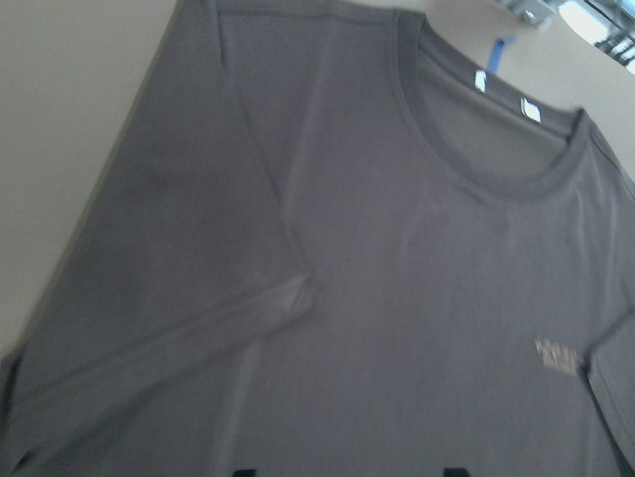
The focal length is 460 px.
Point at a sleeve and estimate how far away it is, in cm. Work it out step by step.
Location: (184, 267)
Edges: (83, 224), (286, 322)
Apparent size = sqrt((286 - 83)^2 + (322 - 224)^2) = 225 px
Physical size: about 11.9 cm
Depth = focal length * physical size / apparent size = 460 * 11.9 / 225 = 24.3 cm
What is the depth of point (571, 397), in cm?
35.0
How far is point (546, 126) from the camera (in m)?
0.377
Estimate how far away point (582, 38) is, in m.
0.410
